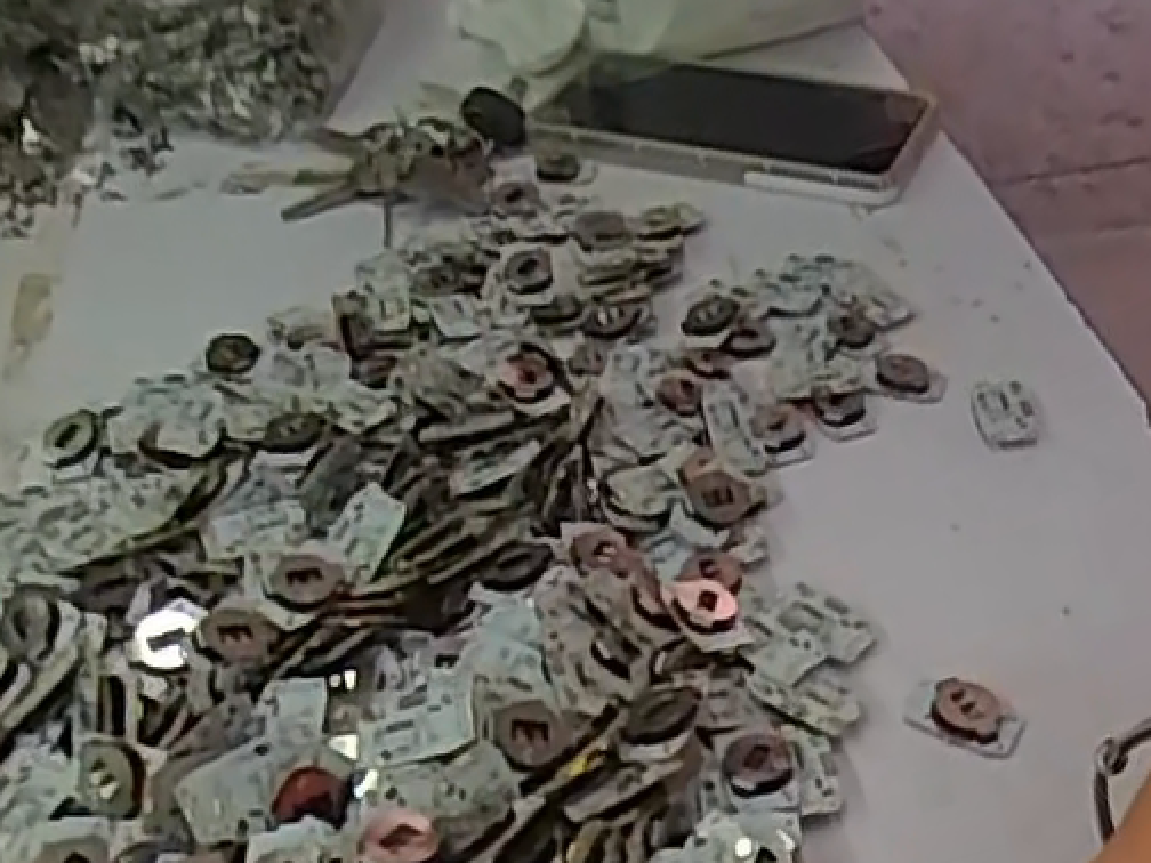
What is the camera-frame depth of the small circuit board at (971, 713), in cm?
38.0
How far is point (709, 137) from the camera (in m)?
0.61
